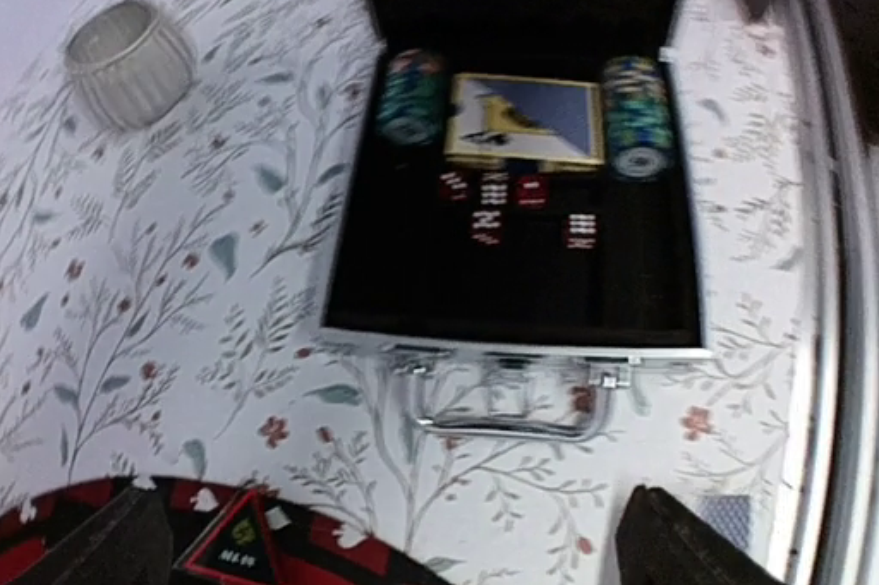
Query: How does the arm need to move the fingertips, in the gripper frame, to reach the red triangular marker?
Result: left: 3.4 inches, down: 7.2 inches, forward: 4.2 inches
